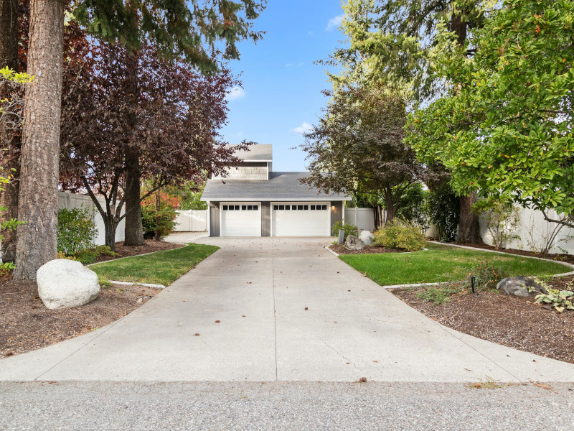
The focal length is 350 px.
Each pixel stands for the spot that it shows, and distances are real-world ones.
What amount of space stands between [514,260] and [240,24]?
28.6 feet

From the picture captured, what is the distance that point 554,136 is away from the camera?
418 centimetres

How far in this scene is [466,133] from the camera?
4758 mm

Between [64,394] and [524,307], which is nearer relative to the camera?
[64,394]

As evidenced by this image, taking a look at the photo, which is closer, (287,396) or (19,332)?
(287,396)

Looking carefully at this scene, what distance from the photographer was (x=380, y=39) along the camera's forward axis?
11625 mm

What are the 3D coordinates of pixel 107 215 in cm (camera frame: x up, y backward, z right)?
(1, -1120, -565)

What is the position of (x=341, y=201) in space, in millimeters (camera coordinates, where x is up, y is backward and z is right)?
(853, -21609, 3303)

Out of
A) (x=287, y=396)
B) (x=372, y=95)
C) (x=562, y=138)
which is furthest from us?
(x=372, y=95)

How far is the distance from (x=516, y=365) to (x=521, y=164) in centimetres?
225

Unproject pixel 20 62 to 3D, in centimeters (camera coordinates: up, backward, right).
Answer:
(345, -798, -600)

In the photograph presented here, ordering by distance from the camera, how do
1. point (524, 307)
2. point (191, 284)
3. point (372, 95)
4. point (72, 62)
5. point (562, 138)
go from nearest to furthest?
point (562, 138) → point (524, 307) → point (191, 284) → point (72, 62) → point (372, 95)

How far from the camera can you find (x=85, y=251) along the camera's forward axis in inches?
381

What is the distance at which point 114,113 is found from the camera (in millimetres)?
8352

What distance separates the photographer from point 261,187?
22.5 meters

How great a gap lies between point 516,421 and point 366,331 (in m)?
2.03

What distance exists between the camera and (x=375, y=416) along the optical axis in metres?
2.49

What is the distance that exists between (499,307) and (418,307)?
3.63ft

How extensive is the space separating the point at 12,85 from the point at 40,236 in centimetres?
235

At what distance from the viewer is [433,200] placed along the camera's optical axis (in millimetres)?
15867

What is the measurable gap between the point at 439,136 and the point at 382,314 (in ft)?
9.30

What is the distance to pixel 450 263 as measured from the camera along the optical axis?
864 centimetres

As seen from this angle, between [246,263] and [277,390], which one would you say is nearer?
[277,390]
